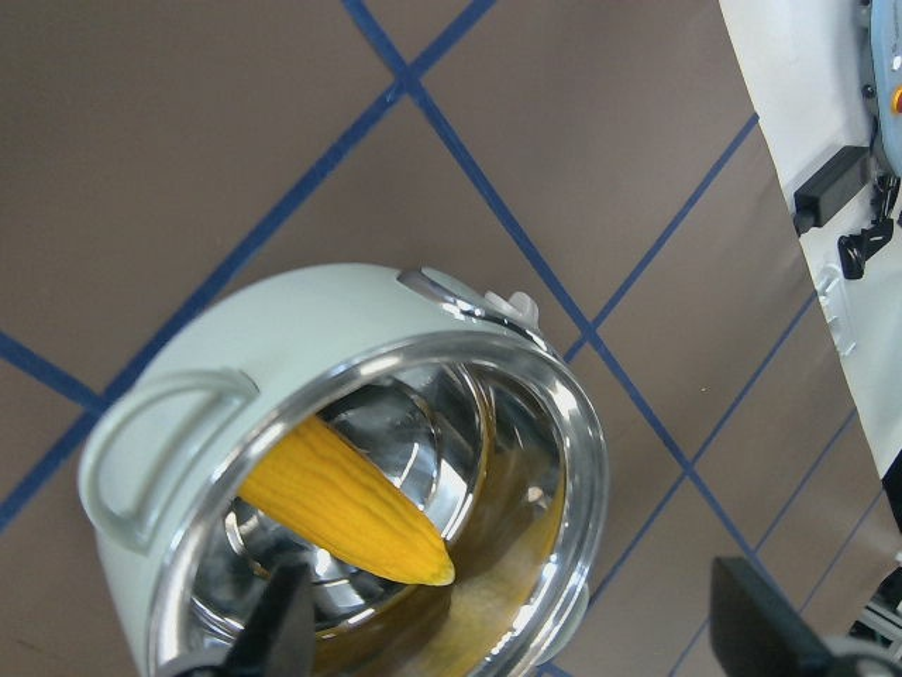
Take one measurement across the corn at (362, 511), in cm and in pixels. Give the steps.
True size ~ 4.5 cm
Edge pixels: (331, 551), (388, 481)
Size in pixels = sqrt((388 - 331)**2 + (551 - 481)**2) = 90 px
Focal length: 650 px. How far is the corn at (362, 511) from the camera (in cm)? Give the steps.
Distance from the camera = focal length * true size / size in pixels = 650 * 4.5 / 90 = 32.5 cm
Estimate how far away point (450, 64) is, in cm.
37.4
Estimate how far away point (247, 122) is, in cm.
32.5
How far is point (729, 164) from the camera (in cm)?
53.8
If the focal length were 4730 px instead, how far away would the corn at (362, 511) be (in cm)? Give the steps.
Distance from the camera = focal length * true size / size in pixels = 4730 * 4.5 / 90 = 236.5 cm
